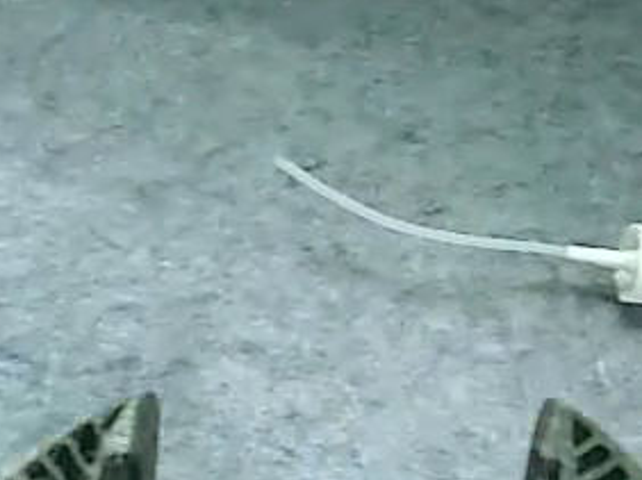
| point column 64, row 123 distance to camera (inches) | 13.4 |
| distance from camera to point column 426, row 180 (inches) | 13.0 |
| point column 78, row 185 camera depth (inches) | 13.0 |
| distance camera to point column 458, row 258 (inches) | 12.6 |
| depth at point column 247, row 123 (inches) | 13.4 |
